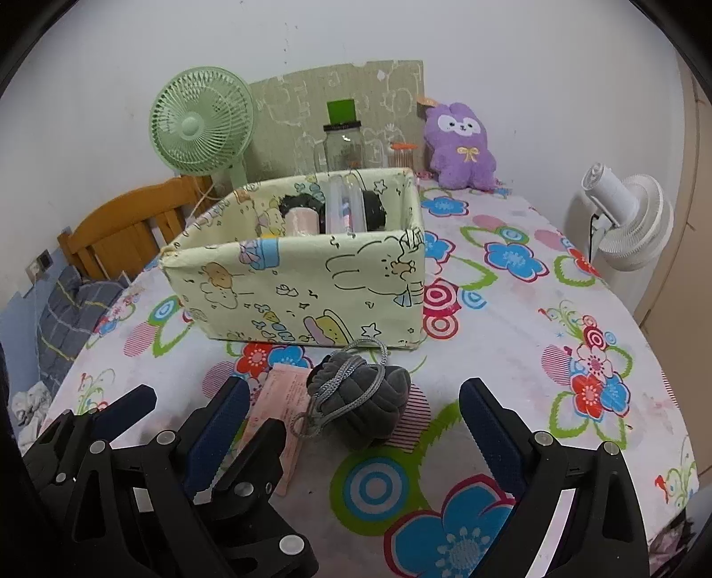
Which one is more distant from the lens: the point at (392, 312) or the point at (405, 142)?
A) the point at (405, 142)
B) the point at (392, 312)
A
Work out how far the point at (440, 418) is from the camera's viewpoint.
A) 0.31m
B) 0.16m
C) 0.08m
B
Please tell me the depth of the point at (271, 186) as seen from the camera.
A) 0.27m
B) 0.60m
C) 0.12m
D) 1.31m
A
